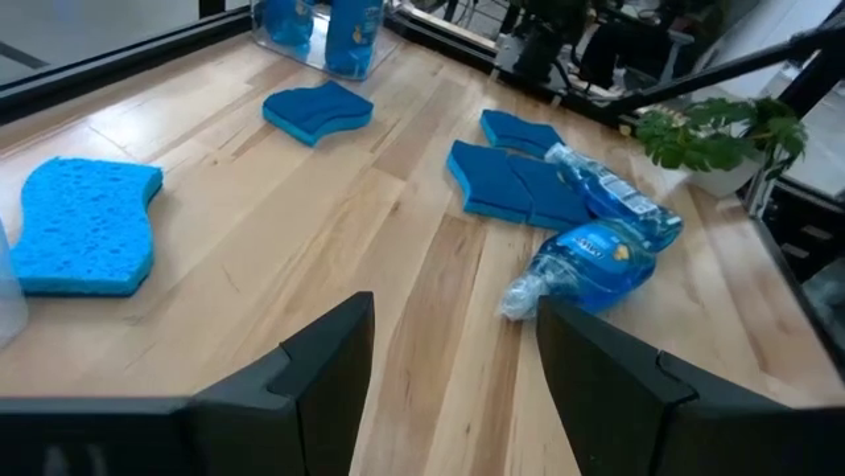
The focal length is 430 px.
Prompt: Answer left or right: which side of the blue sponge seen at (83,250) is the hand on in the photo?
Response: right

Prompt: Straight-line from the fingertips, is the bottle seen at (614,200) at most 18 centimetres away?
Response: no

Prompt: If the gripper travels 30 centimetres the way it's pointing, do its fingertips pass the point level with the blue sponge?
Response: yes

